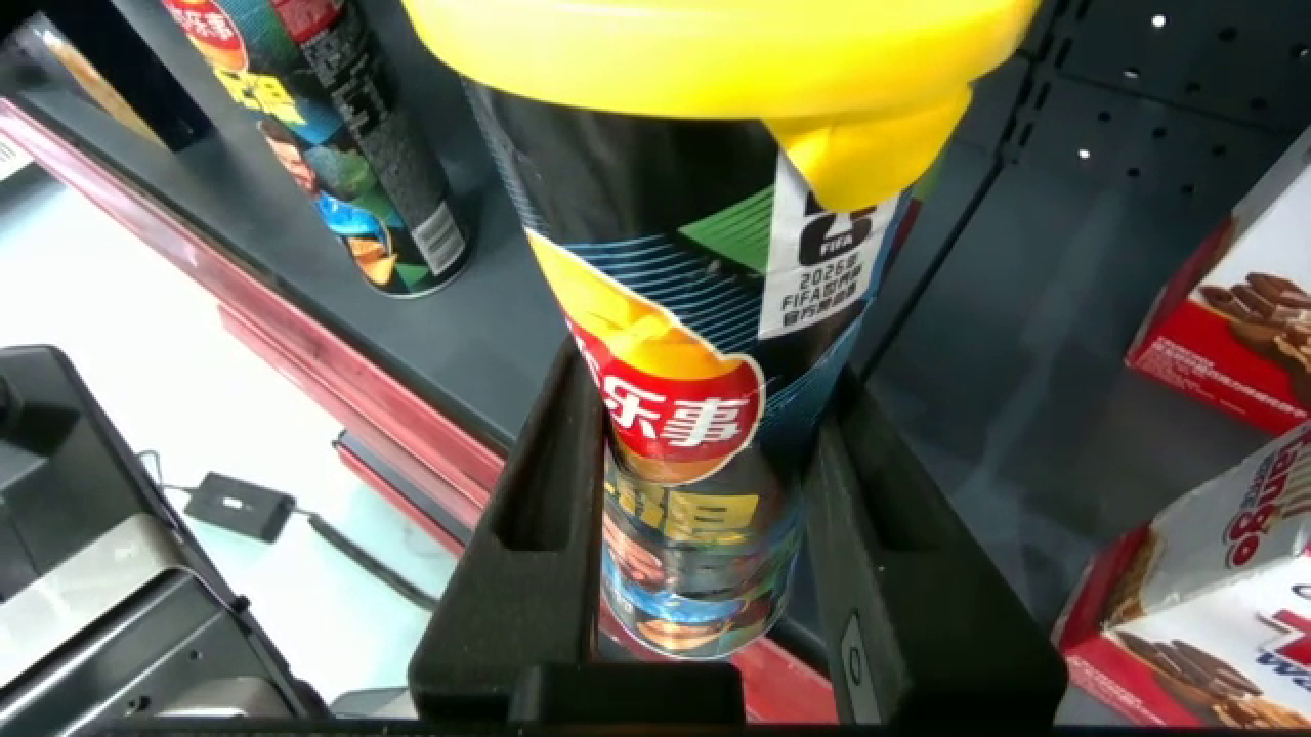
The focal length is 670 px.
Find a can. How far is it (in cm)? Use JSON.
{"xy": [289, 50], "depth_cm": 23.0}
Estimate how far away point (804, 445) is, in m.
0.103
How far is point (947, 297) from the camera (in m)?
0.315
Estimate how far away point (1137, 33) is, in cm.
27.6
